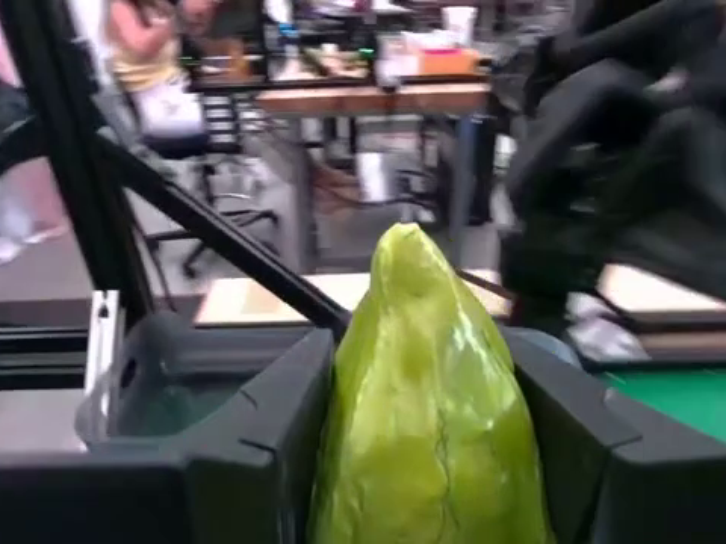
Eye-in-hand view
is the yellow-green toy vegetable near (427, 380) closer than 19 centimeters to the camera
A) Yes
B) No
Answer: A
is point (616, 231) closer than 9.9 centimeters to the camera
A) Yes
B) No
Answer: B
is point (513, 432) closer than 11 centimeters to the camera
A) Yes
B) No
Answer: A
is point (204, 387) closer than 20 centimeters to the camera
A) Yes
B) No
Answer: B
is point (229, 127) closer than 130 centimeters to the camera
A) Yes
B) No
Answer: B
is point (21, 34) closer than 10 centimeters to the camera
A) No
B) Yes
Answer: A
